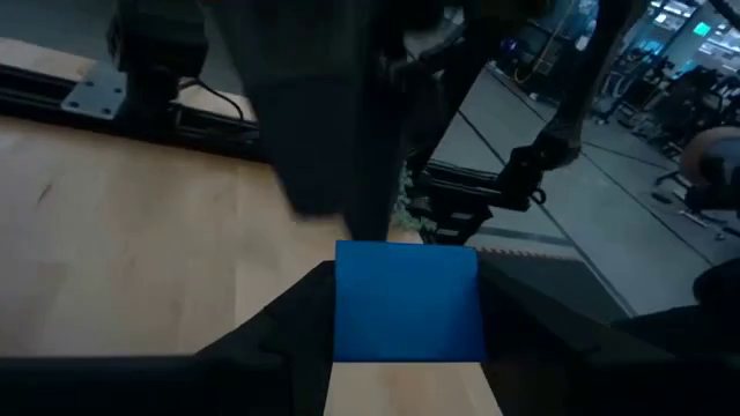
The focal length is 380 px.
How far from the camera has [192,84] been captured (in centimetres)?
53.9

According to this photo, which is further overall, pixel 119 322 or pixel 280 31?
pixel 119 322

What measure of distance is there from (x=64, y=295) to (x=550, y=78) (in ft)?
15.286

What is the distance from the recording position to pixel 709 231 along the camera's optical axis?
11.855 feet

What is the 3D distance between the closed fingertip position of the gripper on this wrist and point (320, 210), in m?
0.032

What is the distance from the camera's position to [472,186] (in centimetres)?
66.5

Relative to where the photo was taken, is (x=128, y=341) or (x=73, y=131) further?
(x=73, y=131)

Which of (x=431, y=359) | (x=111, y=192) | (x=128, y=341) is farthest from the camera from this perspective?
(x=111, y=192)

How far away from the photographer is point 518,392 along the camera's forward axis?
0.250ft

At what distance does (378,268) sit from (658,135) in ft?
17.073

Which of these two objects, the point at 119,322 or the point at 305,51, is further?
the point at 119,322

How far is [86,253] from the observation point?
313 mm

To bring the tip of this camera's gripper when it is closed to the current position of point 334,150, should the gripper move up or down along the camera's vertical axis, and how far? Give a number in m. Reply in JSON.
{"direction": "up", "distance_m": 0.035}

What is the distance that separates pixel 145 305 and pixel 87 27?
2.414m

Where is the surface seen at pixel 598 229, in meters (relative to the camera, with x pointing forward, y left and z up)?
(2.623, -1.593, -0.129)

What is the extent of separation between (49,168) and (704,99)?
5.216 m

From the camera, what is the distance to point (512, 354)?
7.8 centimetres

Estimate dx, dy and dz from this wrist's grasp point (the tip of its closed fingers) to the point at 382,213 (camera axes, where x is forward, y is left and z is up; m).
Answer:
(0.034, 0.006, 0.018)

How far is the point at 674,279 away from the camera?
2.508m

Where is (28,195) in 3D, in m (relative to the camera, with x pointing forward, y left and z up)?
(0.333, 0.310, 0.014)

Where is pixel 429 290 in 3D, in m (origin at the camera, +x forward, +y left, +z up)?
(0.096, -0.015, -0.020)

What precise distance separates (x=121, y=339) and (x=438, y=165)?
0.499m

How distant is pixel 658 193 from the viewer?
384.4cm

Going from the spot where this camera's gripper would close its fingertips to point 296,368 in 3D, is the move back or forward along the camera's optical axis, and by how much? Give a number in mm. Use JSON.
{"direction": "back", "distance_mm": 48}

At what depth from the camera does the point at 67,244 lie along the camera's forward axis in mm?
313

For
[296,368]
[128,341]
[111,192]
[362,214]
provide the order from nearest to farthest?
[296,368] < [362,214] < [128,341] < [111,192]

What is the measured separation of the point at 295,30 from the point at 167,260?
307mm
